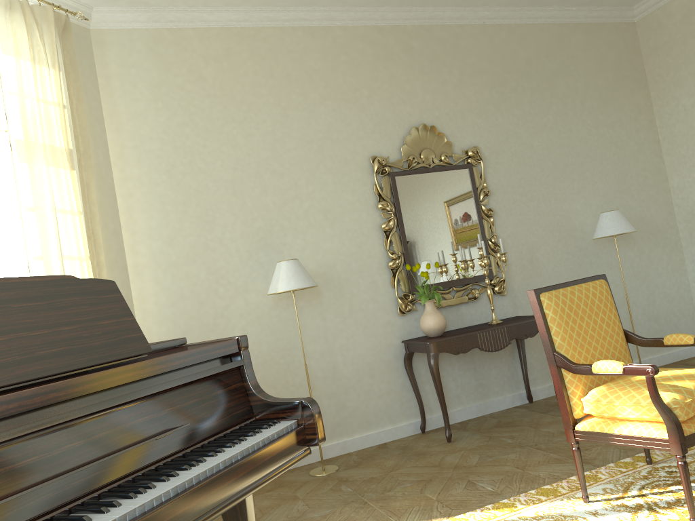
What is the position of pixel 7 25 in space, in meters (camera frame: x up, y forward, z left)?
(1.42, 3.63, 2.05)

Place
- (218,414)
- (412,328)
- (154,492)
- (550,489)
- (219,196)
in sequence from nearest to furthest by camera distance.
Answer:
(154,492) → (218,414) → (550,489) → (219,196) → (412,328)

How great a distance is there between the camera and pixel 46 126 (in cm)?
374

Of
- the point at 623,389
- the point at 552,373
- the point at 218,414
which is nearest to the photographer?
the point at 218,414

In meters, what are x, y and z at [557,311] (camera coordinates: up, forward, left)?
(-0.26, 3.07, -1.07)

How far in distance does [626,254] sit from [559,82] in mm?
1804

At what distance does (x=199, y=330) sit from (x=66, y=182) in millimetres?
1390

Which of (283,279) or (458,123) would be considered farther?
(458,123)

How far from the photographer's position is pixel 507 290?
17.7 feet

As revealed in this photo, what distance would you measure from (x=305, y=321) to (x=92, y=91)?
2317 millimetres

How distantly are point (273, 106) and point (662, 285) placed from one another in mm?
4196

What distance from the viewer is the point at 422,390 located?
502cm

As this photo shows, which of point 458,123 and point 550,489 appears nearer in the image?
point 550,489

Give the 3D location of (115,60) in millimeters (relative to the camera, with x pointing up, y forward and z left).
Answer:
(1489, 4485, 1727)

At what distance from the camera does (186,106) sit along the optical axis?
4625mm

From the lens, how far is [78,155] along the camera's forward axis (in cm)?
396

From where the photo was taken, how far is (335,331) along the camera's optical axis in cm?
482

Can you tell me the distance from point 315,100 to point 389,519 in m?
3.27

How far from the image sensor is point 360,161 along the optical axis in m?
5.06

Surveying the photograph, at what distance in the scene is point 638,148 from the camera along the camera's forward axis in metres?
6.11

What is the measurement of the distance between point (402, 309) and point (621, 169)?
2.82 meters

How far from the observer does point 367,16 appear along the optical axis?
517 cm

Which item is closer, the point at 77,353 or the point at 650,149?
the point at 77,353
